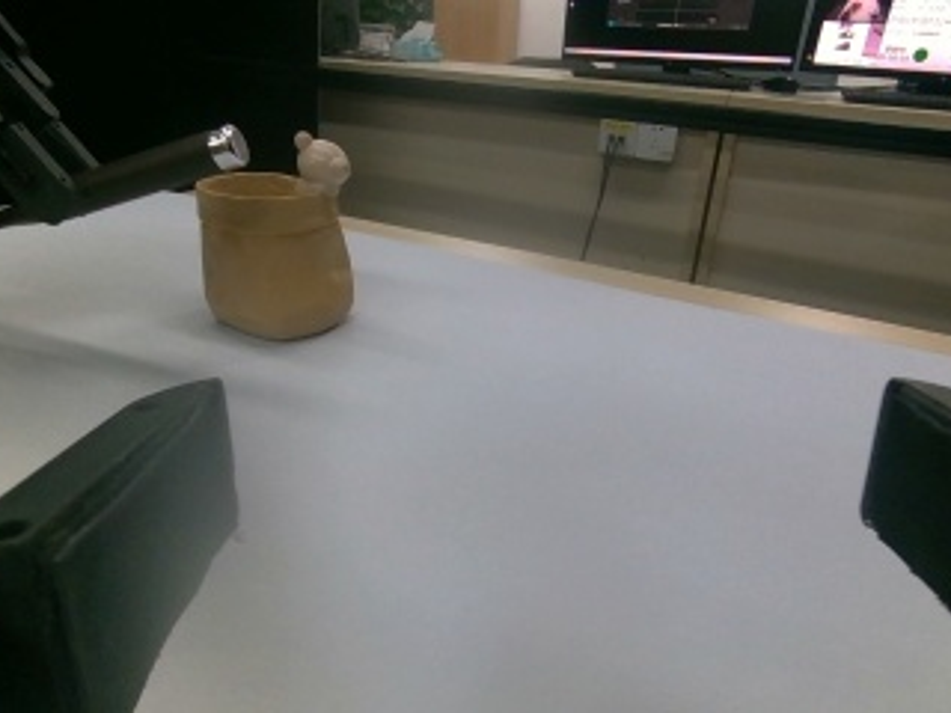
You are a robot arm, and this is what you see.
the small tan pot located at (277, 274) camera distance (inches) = 13.4
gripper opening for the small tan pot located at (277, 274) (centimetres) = 7.8
